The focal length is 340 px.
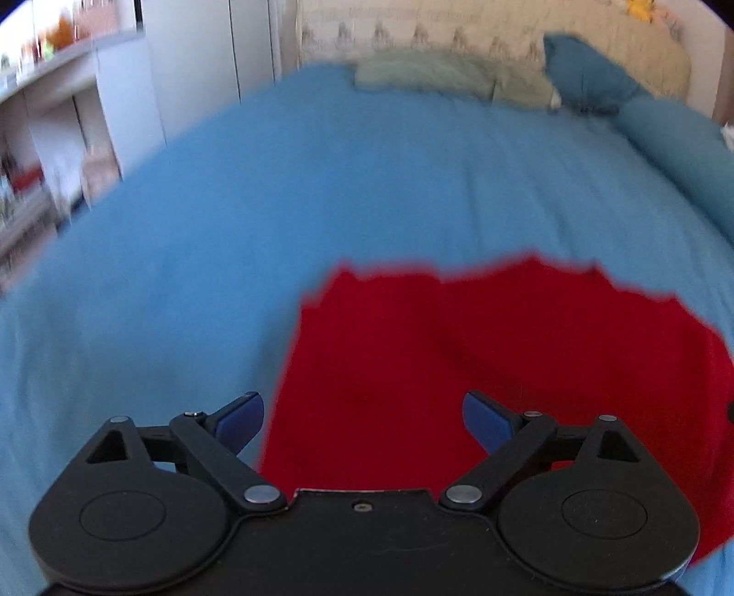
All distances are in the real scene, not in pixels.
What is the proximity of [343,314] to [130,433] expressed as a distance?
18.7cm

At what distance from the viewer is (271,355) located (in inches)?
9.13

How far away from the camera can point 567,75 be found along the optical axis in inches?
33.07

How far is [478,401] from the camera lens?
0.125 meters

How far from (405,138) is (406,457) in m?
0.528

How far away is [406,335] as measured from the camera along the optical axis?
0.783ft

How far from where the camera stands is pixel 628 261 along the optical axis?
1.039 feet

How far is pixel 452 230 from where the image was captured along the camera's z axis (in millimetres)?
334

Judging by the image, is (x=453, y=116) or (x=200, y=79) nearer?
(x=453, y=116)

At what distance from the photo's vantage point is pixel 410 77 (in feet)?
2.750

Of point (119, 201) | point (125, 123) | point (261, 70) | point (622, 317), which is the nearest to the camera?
point (622, 317)

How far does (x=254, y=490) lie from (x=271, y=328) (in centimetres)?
19.3

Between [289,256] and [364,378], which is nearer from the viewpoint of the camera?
[364,378]

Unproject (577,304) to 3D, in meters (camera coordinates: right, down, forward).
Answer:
(0.192, -0.015, 0.261)

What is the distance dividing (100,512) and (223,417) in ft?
0.202

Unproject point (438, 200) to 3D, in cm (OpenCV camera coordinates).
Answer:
(8.9, -14.1, 37.7)

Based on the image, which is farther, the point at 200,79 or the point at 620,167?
the point at 200,79

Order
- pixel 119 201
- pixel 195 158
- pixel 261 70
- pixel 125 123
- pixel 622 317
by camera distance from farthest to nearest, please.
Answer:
pixel 261 70 > pixel 125 123 > pixel 195 158 > pixel 119 201 > pixel 622 317

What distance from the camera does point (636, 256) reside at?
325 millimetres

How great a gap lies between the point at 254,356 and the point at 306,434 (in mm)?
71

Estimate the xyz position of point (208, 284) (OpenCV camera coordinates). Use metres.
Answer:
(-0.137, -0.032, 0.279)

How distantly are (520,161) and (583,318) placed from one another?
1.223 ft

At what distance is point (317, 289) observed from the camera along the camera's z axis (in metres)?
0.274
